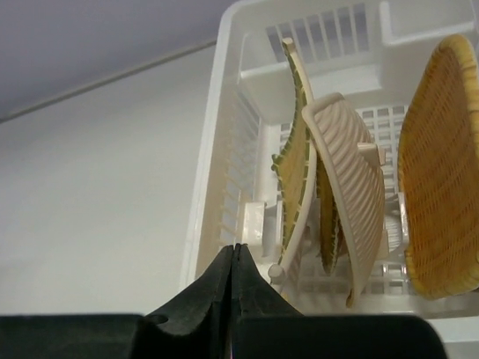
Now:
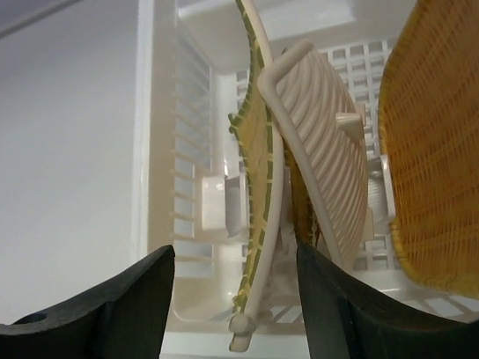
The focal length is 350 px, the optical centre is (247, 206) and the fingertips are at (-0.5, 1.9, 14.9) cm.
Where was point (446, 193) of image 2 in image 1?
[449, 217]
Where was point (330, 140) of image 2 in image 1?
[352, 159]
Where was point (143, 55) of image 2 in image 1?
[212, 101]
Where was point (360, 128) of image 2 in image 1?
[377, 158]
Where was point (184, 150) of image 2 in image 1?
[234, 177]
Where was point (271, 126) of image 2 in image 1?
[309, 142]
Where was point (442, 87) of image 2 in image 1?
[445, 134]
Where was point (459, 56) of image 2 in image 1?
[455, 109]
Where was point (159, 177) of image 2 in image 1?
[214, 192]
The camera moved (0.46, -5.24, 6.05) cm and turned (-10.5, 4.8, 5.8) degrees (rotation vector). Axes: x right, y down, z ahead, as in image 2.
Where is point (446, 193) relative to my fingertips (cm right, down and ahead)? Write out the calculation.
In image 1: (449, 217)
Lens distortion: small
Corrected for the turn = (449, 217) rotated by (10.5, -4.8, -5.8) degrees = (411, 135)
Shift in y = 135 − 193 = -58 px
Pixels from centre = 135 − 206 = -71 px
Depth = (focal length × move down − pixels from centre × move ahead) / shift = (350 × (-5.24) − (-71) × 6.05) / (-58) = (-1834 − (-429.55)) / (-58) = -1404.45 / (-58) = 24.2 cm
Right of the camera ≈ 14.0 cm
Down from the camera ≈ -0.9 cm
Offset = (right, down, depth) − fingertips = (14.0, -0.9, 24.2) − (-0.5, 1.9, 14.9) = (14.5, -2.8, 9.3) cm
Between the fingers? no
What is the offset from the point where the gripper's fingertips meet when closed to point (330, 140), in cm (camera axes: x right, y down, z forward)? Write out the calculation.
In image 1: (352, 159)
Lens distortion: small
Corrected for the turn = (352, 159) rotated by (10.5, -4.8, -5.8) degrees = (316, 84)
Shift in y = 84 − 140 = -56 px
Pixels from centre = 84 − 206 = -122 px
Depth = (focal length × move down − pixels from centre × move ahead) / shift = (350 × (-5.24) − (-122) × 6.05) / (-56) = (-1834 − (-738.1)) / (-56) = -1095.9 / (-56) = 19.6 cm
Right of the camera = (x − centre x) × depth / focal length = (330 − 247) × 19.6 / 350 = 4.6 cm
Down from the camera = (y − centre y) × depth / focal length = (140 − 206) × 19.6 / 350 = -3.7 cm
Offset = (right, down, depth) − fingertips = (4.6, -3.7, 19.6) − (-0.5, 1.9, 14.9) = (5.1, -5.6, 4.7) cm
Between the fingers? no
